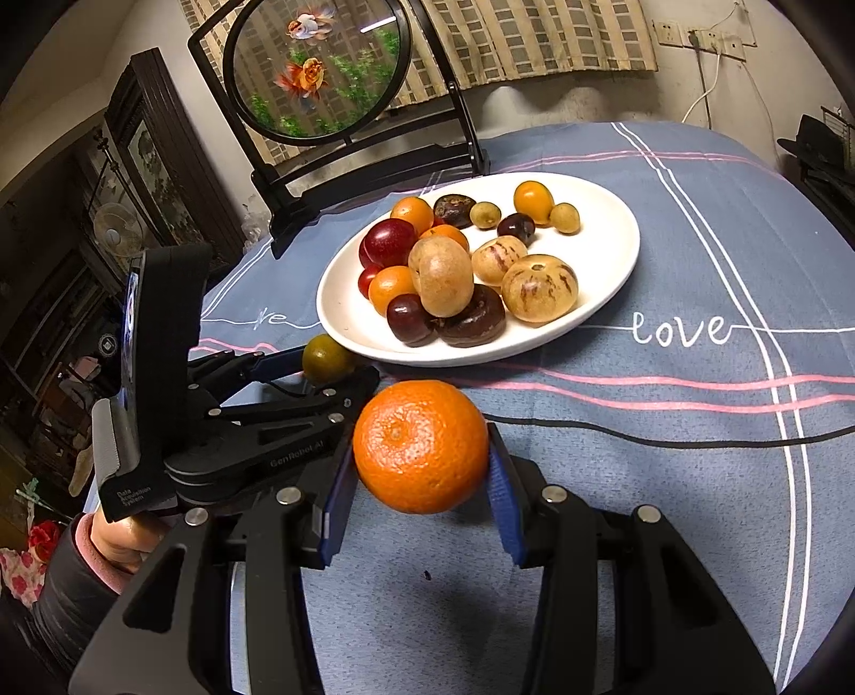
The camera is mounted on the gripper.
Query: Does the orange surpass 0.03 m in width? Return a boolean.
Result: True
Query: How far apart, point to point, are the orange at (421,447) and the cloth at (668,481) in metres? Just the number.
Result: 0.109
